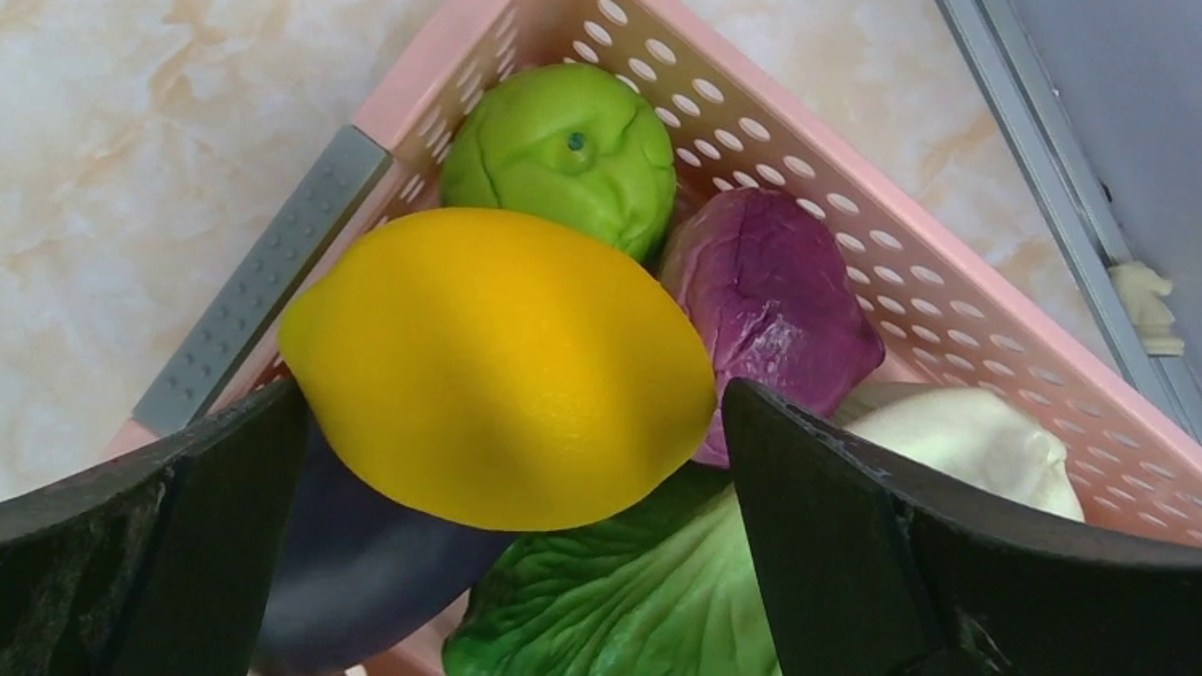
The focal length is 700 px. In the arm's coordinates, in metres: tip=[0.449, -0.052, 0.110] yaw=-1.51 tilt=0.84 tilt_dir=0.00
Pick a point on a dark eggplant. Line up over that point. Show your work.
Dark eggplant: at (378, 564)
Spot straight below the gripper: (514, 390)
Gap right in the image ≈ -0.032 m
Gap up in the image ≈ -0.045 m
Image right, in the arm's axes = (cos(yaw), sin(yaw)) = (cos(-1.51), sin(-1.51)) = (0.061, -0.998)
Image up, in the arm's axes = (-sin(yaw), cos(yaw)) = (0.998, 0.061)
Move = gap right · image right + gap up · image up = -0.032 · (0.061, -0.998) + (-0.045) · (0.998, 0.061) = (-0.047, 0.029) m
Target = tip + move = (0.449, -0.052) + (-0.047, 0.029) = (0.402, -0.023) m
Length of the move = √((-0.047)² + 0.029²) = 0.055 m
Lined up already (within 0.02 m)? 0.055 ≥ 0.02, so no
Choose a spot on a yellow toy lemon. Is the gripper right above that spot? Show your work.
Yellow toy lemon: at (496, 354)
Spot straight below the gripper: (514, 390)
Gap right in the image ≈ -0.005 m
Gap up in the image ≈ 0.011 m
Image right, in the arm's axes = (cos(yaw), sin(yaw)) = (cos(-1.51), sin(-1.51)) = (0.061, -0.998)
Image up, in the arm's axes = (-sin(yaw), cos(yaw)) = (0.998, 0.061)
Move = gap right · image right + gap up · image up = -0.005 · (0.061, -0.998) + 0.011 · (0.998, 0.061) = (0.011, 0.006) m
Target = tip + move = (0.449, -0.052) + (0.011, 0.006) = (0.460, -0.046) m
Length of the move = √(0.011² + 0.006²) = 0.013 m
Lined up (within 0.02 m)? 0.013 < 0.02, so yes
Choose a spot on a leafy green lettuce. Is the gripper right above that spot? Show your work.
Leafy green lettuce: at (620, 596)
Spot straight below the gripper: (514, 390)
Gap right in the image ≈ 0.029 m
Gap up in the image ≈ -0.056 m
Image right, in the arm's axes = (cos(yaw), sin(yaw)) = (cos(-1.51), sin(-1.51)) = (0.061, -0.998)
Image up, in the arm's axes = (-sin(yaw), cos(yaw)) = (0.998, 0.061)
Move = gap right · image right + gap up · image up = 0.029 · (0.061, -0.998) + (-0.056) · (0.998, 0.061) = (-0.054, -0.032) m
Target = tip + move = (0.449, -0.052) + (-0.054, -0.032) = (0.395, -0.084) m
Length of the move = √((-0.054)² + (-0.032)²) = 0.063 m
Lined up (within 0.02 m)? 0.063 ≥ 0.02, so no
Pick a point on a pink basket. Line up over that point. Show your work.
Pink basket: at (554, 0)
Spot straight below the gripper: (514, 390)
Gap right in the image ≈ 0.009 m
Gap up in the image ≈ 0.090 m
Image right, in the arm's axes = (cos(yaw), sin(yaw)) = (cos(-1.51), sin(-1.51)) = (0.061, -0.998)
Image up, in the arm's axes = (-sin(yaw), cos(yaw)) = (0.998, 0.061)
Move = gap right · image right + gap up · image up = 0.009 · (0.061, -0.998) + 0.090 · (0.998, 0.061) = (0.090, -0.003) m
Target = tip + move = (0.449, -0.052) + (0.090, -0.003) = (0.539, -0.055) m
Length of the move = √(0.090² + (-0.003)²) = 0.090 m
Lined up already (within 0.02 m)? 0.090 ≥ 0.02, so no
